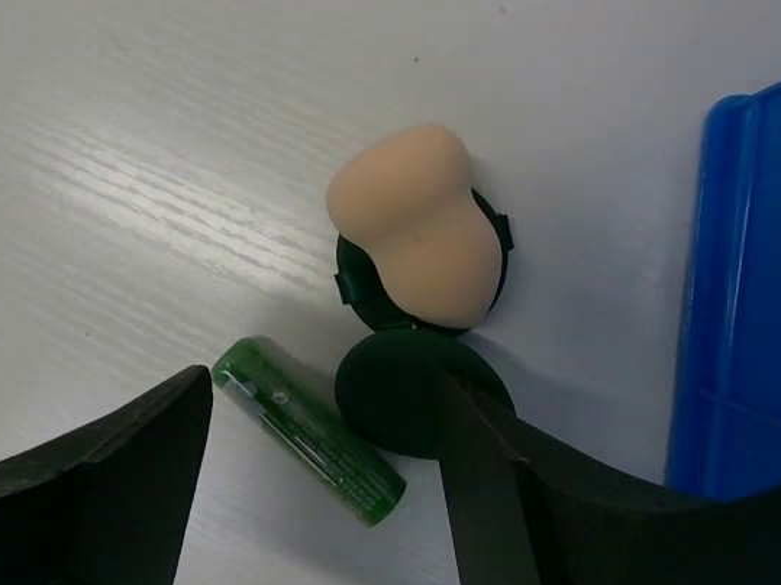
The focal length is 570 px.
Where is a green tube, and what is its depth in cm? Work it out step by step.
Position in the image: (249, 377)
Opposite edges: (228, 350), (390, 512)
Apparent span = √((390 − 228)² + (512 − 350)²) = 229 px
Actual span ≈ 6.7 cm
Depth = focal length × actual span / apparent span = 570 × 6.7 / 229 = 16.7 cm
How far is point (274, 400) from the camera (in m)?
0.165
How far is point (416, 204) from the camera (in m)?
0.135
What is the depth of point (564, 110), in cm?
16.9
